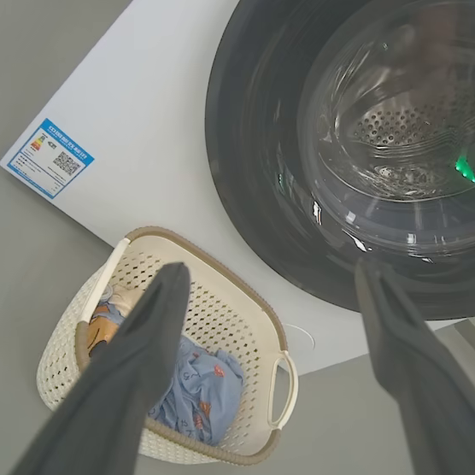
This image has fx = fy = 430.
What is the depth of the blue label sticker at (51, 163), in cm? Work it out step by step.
Actual size ≈ 6.6 cm
Edge pixels: (26, 142), (71, 180)
Size in pixels = √((71 - 26)² + (180 - 142)²) = 59 px
Distance = focal length × actual size / size in pixels = 430 × 6.6 / 59 = 48.1 cm
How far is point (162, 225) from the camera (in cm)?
55.5
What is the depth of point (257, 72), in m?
0.387
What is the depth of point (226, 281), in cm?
59.9
